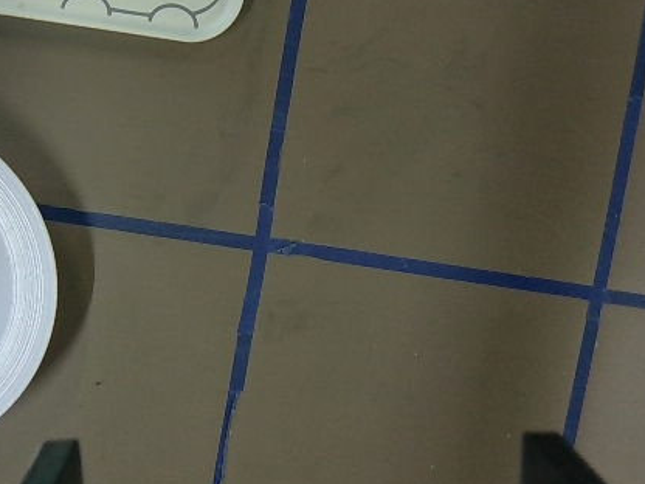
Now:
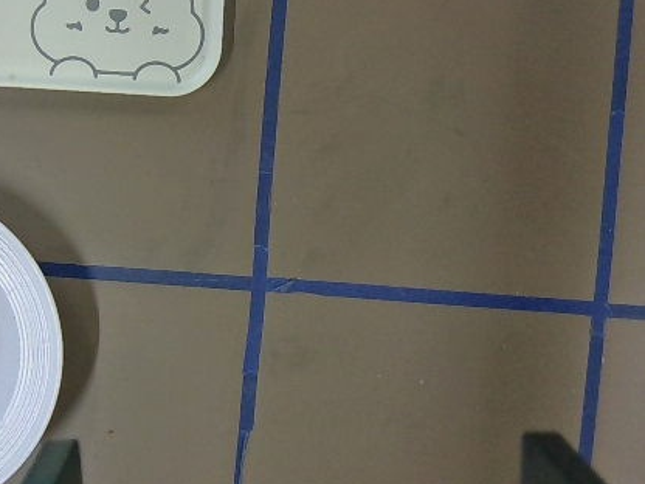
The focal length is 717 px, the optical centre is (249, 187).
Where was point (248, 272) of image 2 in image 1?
[252, 231]
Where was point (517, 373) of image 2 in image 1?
[511, 351]
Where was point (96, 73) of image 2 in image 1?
[110, 11]
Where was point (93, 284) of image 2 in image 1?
[93, 232]
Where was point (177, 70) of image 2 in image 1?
[195, 15]
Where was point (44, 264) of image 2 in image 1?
[43, 206]
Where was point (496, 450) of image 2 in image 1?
[484, 426]
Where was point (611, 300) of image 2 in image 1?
[610, 286]
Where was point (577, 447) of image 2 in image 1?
[563, 430]
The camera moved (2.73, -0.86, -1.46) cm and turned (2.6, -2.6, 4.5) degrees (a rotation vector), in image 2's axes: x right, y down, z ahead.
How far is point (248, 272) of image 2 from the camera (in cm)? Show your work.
In image 1: (252, 231)
Lens distortion: small
Without the rotation = (252, 231) rotated by (-2.6, 2.6, -4.5) degrees = (289, 262)
Parallax in x = 289 − 248 = 41 px
Pixels from centre = 289 − 249 = 40 px
Depth = (focal length × move right − pixels from centre × move ahead) ÷ parallax = (717 × 2.73 − 40 × (-1.46)) ÷ 41 = (1957.41 − (-58.4)) ÷ 41 = 2015.81 ÷ 41 = 49.2 cm
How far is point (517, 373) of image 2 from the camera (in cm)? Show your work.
In image 1: (511, 351)
Lens distortion: small
Without the rotation = (511, 351) rotated by (-2.6, 2.6, -4.5) degrees = (565, 366)
Parallax in x = 565 − 517 = 48 px
Pixels from centre = 565 − 249 = 316 px
Depth = (focal length × move right − pixels from centre × move ahead) ÷ parallax = (717 × 2.73 − 316 × (-1.46)) ÷ 48 = (1957.41 − (-461.36)) ÷ 48 = 2418.77 ÷ 48 = 50.4 cm
